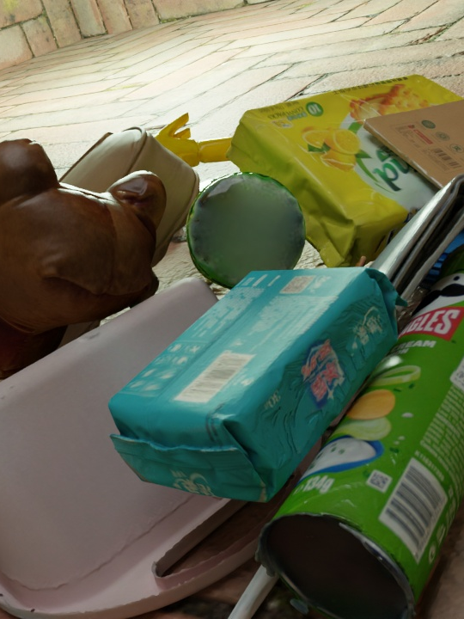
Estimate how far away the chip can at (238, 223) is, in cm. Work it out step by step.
Opposite edges: (185, 228), (304, 228)
Real size parallel to the image plane ≈ 8.5 cm
Apparent size = 304 - 185 = 119 px
Focal length ≈ 790 px
Distance from the camera = focal length * real size / apparent size = 790 * 8.5 / 119 = 56.4 cm
